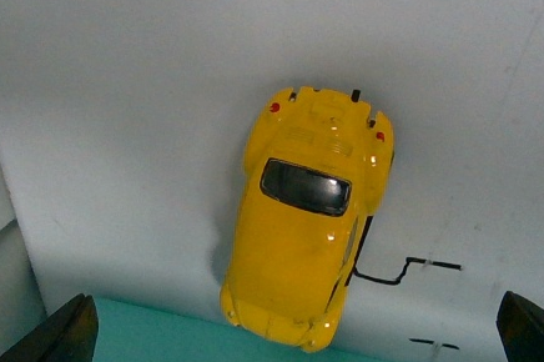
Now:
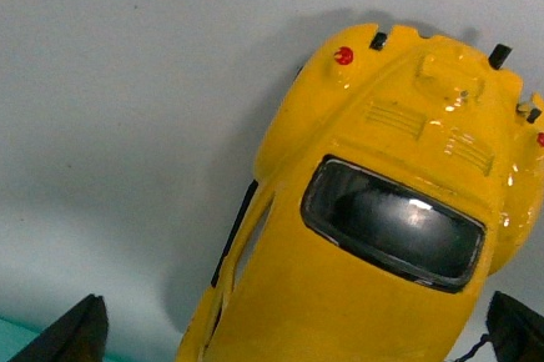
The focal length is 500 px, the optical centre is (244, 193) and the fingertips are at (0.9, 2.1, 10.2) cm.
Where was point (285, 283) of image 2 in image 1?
[257, 225]
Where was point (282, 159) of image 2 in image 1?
[252, 163]
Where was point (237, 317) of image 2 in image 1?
[240, 250]
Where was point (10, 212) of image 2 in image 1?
[109, 223]
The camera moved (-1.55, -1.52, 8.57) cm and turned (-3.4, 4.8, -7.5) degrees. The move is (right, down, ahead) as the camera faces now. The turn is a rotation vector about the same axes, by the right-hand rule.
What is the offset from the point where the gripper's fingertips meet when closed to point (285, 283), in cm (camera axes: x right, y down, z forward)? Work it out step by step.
Same point in image 1: (257, 225)
Lens distortion: small
With the camera's turn undone = (257, 225) rotated by (3.4, -4.8, 7.5) degrees = (213, 194)
Parallax in y = 194 - 283 = -89 px
Pixels from centre = 194 - 193 = 1 px
Depth = (focal length × move down - pixels from centre × move ahead) / parallax = (500 × (-1.52) - 1 × 8.57) / (-89) = (-760 - 8.57) / (-89) = -768.57 / (-89) = 8.6 cm
Right of the camera = (x - centre x) × depth / focal length = (285 - 244) × 8.6 / 500 = 0.7 cm
Down from the camera = (y - centre y) × depth / focal length = (283 - 193) × 8.6 / 500 = 1.5 cm
From the fingertips = (right, down, depth) - fingertips = (0.7, 1.5, 8.6) - (0.9, 2.1, 10.2) = (-0.2, -0.6, -1.6) cm
Would the fingertips close on that exact spot? maybe
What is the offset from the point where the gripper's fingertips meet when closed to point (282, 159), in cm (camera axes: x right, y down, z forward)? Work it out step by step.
Same point in image 1: (252, 163)
Lens distortion: small
With the camera's turn undone = (252, 163) rotated by (3.4, -4.8, 7.5) degrees = (216, 132)
Parallax in x = 216 - 282 = -66 px
Pixels from centre = 216 - 244 = -28 px
Depth = (focal length × move right - pixels from centre × move ahead) / parallax = (500 × (-1.55) - (-28) × 8.57) / (-66) = (-775 - (-239.96)) / (-66) = -535.04 / (-66) = 8.1 cm
Right of the camera = (x - centre x) × depth / focal length = (282 - 244) × 8.1 / 500 = 0.6 cm
Down from the camera = (y - centre y) × depth / focal length = (159 - 193) × 8.1 / 500 = -0.6 cm
From the fingertips = (right, down, depth) - fingertips = (0.6, -0.6, 8.1) - (0.9, 2.1, 10.2) = (-0.3, -2.7, -2.1) cm
Would the fingertips close on that exact spot? no
